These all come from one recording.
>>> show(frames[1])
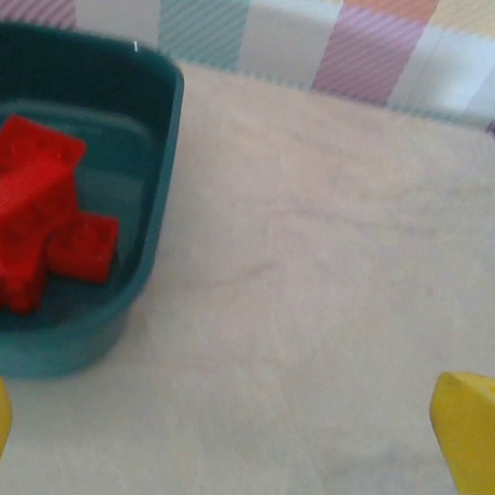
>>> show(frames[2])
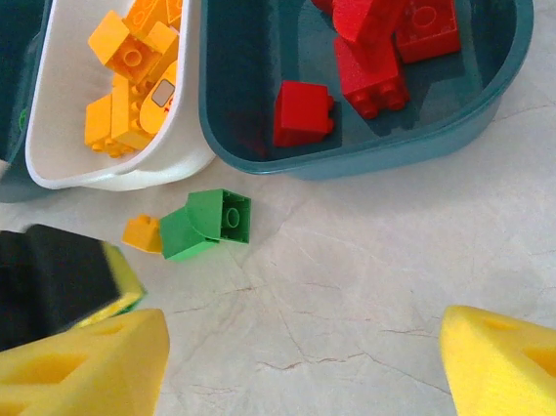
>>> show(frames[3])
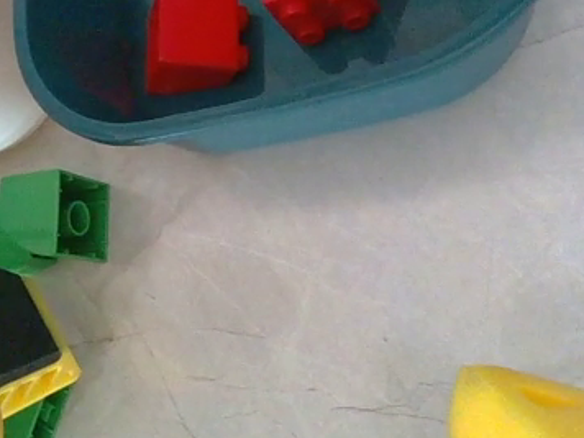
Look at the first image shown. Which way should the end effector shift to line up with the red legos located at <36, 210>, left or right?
Left.
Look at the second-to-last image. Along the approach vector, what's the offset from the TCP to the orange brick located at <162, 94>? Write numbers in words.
Two hundred fifteen millimetres.
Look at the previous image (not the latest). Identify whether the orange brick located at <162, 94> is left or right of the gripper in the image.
Left.
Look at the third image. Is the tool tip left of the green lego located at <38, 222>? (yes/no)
No.
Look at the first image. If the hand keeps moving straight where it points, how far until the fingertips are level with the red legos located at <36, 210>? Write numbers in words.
One hundred twenty millimetres.
